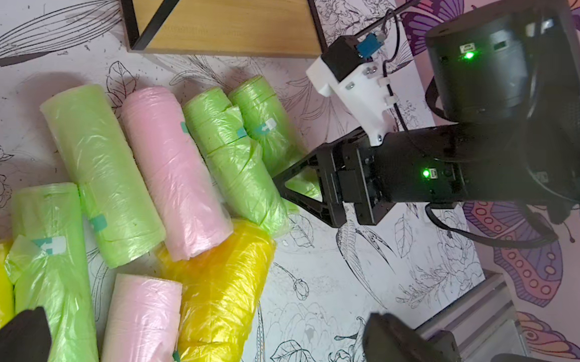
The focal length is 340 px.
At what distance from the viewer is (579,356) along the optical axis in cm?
66.4

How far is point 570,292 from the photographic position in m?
0.652

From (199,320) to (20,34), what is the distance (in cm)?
27.0

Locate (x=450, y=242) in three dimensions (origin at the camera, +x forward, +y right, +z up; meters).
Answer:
(0.628, 0.242, -0.086)

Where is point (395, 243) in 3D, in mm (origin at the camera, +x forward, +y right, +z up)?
(529, 136, -78)

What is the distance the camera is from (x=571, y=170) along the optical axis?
0.241 m

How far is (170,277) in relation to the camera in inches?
11.13

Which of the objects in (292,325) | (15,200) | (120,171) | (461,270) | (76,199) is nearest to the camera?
(15,200)

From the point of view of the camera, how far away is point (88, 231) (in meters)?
0.254

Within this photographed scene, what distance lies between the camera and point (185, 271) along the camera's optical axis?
0.930 feet

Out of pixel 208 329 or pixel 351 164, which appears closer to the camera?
pixel 208 329

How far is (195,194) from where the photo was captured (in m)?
0.280

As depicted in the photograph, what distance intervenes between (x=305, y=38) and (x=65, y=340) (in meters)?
0.424

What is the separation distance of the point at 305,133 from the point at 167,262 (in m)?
0.240

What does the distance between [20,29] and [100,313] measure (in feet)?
0.770

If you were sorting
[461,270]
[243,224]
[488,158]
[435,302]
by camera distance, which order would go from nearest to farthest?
[488,158] → [243,224] → [435,302] → [461,270]

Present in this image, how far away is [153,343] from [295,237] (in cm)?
20.4

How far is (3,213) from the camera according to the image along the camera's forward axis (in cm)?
21.4

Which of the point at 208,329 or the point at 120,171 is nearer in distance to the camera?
the point at 120,171

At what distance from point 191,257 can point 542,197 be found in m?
0.246

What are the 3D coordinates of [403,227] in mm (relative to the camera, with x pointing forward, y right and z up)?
(551, 154, -59)

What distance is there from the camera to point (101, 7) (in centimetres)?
28.7
